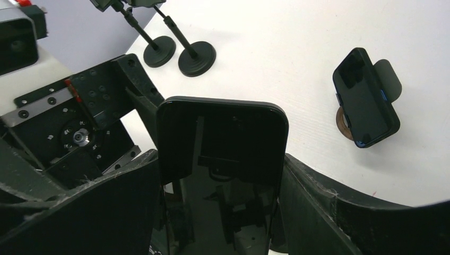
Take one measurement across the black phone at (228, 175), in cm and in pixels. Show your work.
Real span ≈ 6.7 cm
Edge pixels: (161, 175), (281, 175)
Span in the image = 281 - 161 = 120 px
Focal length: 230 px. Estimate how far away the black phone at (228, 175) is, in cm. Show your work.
Depth = focal length · real span / span in the image = 230 · 6.7 / 120 = 12.8 cm
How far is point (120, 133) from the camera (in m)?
0.221
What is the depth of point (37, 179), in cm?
13.7
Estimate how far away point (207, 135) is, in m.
0.120
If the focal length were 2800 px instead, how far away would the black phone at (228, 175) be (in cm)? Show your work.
Depth = focal length · real span / span in the image = 2800 · 6.7 / 120 = 156.3 cm
